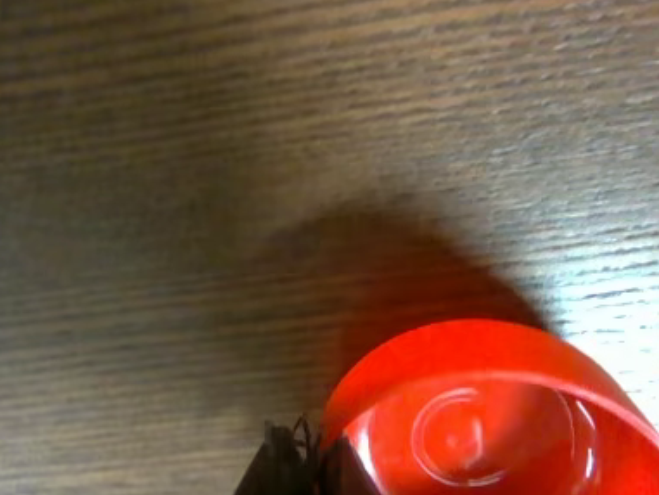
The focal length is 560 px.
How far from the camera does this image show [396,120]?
0.093 m

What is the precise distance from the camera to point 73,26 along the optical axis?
8.8 centimetres

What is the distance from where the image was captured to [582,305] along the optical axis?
4.04 inches

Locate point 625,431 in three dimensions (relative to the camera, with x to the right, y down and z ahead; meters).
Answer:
(0.053, 0.033, 0.102)

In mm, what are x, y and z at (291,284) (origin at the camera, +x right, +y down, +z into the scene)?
(-7, 7, 101)

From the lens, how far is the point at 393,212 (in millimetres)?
97

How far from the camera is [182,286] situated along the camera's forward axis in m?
0.101

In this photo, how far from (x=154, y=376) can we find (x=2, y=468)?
40 mm

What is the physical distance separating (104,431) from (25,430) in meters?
0.016

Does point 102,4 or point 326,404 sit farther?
point 326,404

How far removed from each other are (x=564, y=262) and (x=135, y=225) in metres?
0.076

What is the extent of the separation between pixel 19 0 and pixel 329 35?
49 millimetres

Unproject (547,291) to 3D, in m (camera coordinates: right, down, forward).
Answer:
(0.039, 0.008, 0.102)

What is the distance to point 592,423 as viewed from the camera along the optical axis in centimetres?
10.5

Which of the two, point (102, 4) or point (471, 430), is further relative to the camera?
point (471, 430)

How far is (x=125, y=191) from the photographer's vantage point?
0.096 meters

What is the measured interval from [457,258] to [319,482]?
44 millimetres

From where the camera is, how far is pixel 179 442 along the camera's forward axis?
0.111 meters

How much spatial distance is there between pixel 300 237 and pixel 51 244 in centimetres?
4.5

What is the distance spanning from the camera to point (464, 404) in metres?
0.106
